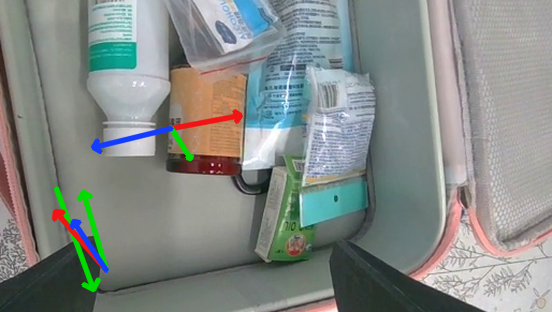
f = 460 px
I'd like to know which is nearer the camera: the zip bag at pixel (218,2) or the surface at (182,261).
zip bag at pixel (218,2)

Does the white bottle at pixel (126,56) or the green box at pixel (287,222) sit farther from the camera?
green box

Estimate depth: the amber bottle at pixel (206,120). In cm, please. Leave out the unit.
25.6

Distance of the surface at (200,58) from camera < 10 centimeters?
no

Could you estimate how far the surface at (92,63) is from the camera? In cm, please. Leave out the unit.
24.4

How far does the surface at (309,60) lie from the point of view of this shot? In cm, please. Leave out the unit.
29.4

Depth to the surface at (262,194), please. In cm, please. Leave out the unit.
31.4

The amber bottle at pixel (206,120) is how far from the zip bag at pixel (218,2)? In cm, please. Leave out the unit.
6.2

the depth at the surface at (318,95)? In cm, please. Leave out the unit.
27.5

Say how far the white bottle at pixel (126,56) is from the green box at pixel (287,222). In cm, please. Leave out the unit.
13.6

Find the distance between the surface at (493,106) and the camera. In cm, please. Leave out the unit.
28.8

